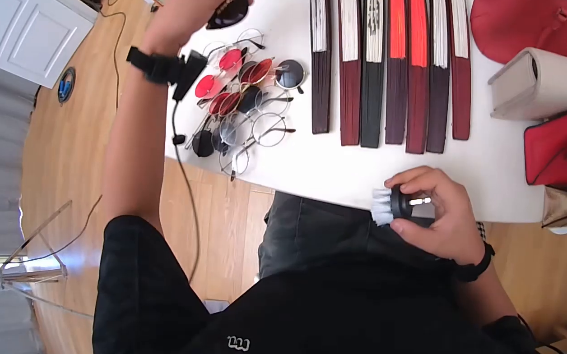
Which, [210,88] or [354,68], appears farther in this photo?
[210,88]

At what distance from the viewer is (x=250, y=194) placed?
1239 mm

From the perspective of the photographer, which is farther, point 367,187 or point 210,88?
point 210,88

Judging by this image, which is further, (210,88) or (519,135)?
(210,88)

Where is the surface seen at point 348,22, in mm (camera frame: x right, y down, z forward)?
(100, -246, 384)

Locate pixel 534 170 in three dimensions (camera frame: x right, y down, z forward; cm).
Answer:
(35.7, 0.5, 27.8)

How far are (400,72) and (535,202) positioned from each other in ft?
1.000

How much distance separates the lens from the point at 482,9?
0.938ft

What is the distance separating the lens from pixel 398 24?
1.172ft

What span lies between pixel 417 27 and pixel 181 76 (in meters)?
0.359

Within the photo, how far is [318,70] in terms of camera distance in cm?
40.3

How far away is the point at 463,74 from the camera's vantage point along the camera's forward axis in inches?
13.04

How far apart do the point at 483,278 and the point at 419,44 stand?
368 millimetres

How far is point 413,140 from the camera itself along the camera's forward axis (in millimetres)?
355

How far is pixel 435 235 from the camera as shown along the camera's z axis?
0.285 m

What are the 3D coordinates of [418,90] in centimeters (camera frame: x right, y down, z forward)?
(19.5, -12.3, 35.2)

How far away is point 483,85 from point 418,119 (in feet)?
0.425

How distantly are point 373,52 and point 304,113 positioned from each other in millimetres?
144

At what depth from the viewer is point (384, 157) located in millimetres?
375

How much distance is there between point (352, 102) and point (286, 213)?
0.263 meters

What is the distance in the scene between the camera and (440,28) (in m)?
0.337
